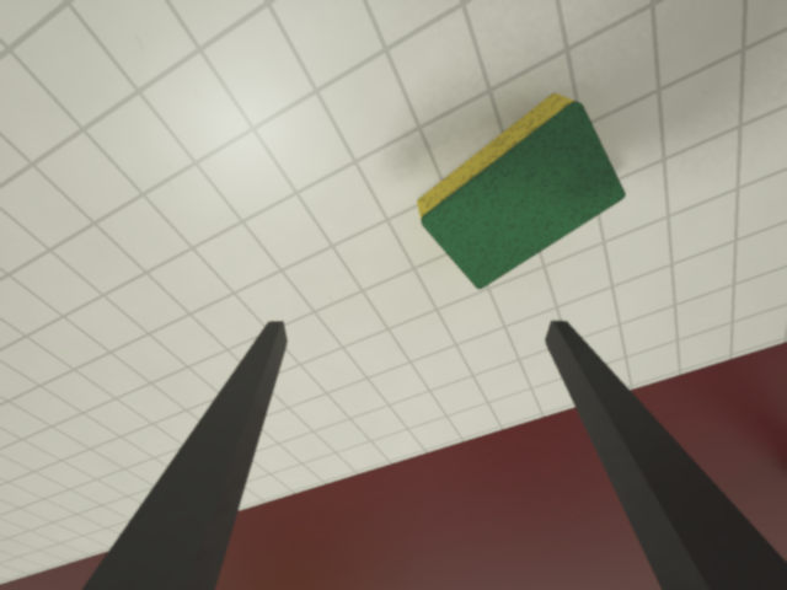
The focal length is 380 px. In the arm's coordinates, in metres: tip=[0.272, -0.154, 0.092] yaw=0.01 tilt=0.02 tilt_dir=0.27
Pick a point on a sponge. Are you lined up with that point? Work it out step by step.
Sponge: pixel (522, 192)
Going straight down, the gripper lands at: (401, 201)
Error right in the picture ≈ 0.056 m
Error up in the picture ≈ 0.015 m
Picture right, in the arm's axes = (cos(yaw), sin(yaw)) = (cos(0.01), sin(0.01)) = (1.000, 0.010)
Picture up, in the arm's axes = (-sin(yaw), cos(yaw)) = (-0.010, 1.000)
Move = error right × picture right + error up × picture up = 0.056 × (1.000, 0.010) + 0.015 × (-0.010, 1.000) = (0.056, 0.016) m
Goal = tip + move = (0.272, -0.154) + (0.056, 0.016) = (0.328, -0.138) m
Distance to move = √(0.056² + 0.016²) = 0.058 m
Lined up (within 0.02 m)? 0.058 ≥ 0.02, so no
